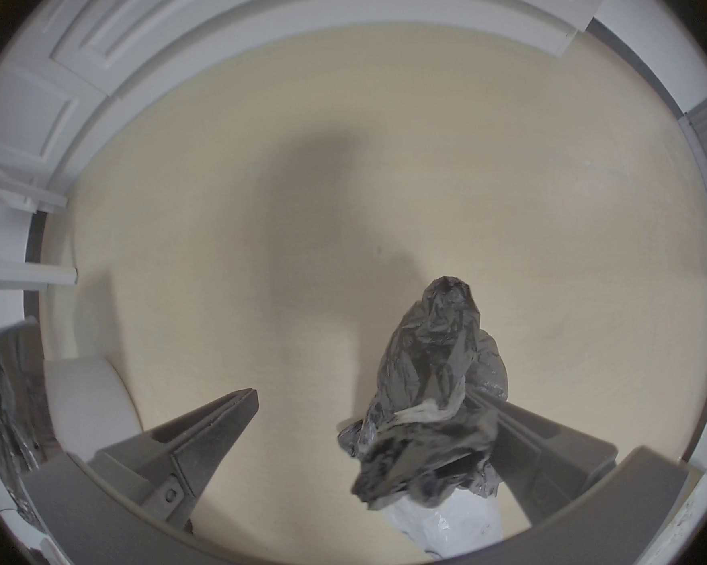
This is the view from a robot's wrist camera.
Q: Can you tell how far point (221, 205) is from the camera?
[1] 169 mm
[2] 36 mm
[3] 60 mm
[4] 101 mm
A: [1]
Q: Between point (174, 356) and point (502, 290), which is nearer the lens?
[1] point (502, 290)
[2] point (174, 356)
A: [1]
Q: Who's farther from the camera here, point (421, 253) or point (171, 172)?
[1] point (171, 172)
[2] point (421, 253)
A: [1]
Q: Depth of point (282, 234) from the viewer?
[1] 77 mm
[2] 161 mm
[3] 37 mm
[4] 338 mm
A: [2]
Q: Distance of point (174, 382) from the lens?
[1] 81 mm
[2] 40 mm
[3] 164 mm
[4] 20 mm
A: [3]
